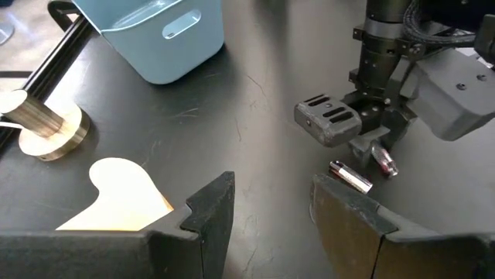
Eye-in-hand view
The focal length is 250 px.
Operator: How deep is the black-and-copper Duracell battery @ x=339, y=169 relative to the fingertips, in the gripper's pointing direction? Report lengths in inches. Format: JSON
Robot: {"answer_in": 7.0}
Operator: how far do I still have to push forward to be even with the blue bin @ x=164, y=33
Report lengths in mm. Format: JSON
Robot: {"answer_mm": 306}
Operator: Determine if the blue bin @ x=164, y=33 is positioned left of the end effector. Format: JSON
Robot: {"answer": true}
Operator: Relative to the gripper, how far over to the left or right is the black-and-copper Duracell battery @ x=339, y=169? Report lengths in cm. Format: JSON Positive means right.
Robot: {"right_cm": 9.8}
